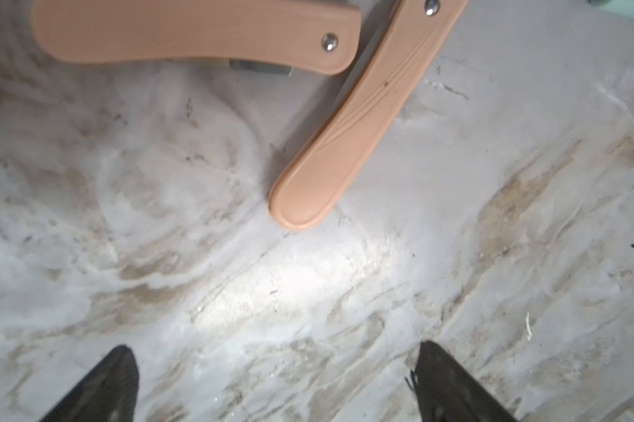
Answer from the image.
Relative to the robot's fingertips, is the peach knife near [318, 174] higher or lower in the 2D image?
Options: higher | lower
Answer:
higher
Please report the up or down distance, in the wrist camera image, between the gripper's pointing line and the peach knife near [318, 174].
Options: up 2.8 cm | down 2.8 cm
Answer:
up 2.8 cm
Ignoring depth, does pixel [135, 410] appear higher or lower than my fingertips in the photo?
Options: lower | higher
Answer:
lower
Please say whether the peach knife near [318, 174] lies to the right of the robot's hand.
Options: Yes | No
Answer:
Yes
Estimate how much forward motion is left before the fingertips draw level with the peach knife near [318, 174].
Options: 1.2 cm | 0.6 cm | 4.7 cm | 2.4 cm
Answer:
4.7 cm
